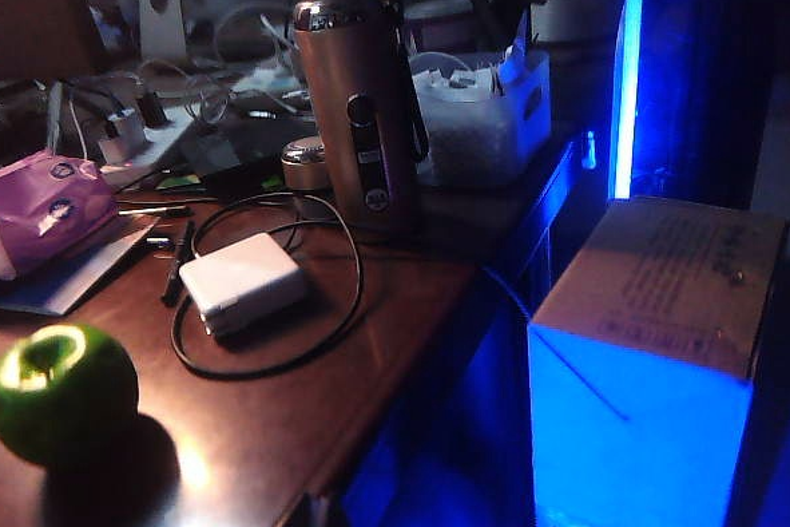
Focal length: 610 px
**Question:** Were the apple at (63,389) exchanged with an item placed at the very middle of the picture, in which direction, right or left, would the item be carried?
**Answer:** left

**Question:** Of two statements, 'the tall cardboard box at (642,337) is left of the centre' and 'the tall cardboard box at (642,337) is right of the centre', which is true, the first or the second?
**Answer:** the second

**Question:** If you swept your gaze across the photo from one side edge to the other, which edge, right or left, should you start from to reach the apple at (63,389) as late as possible?
**Answer:** right

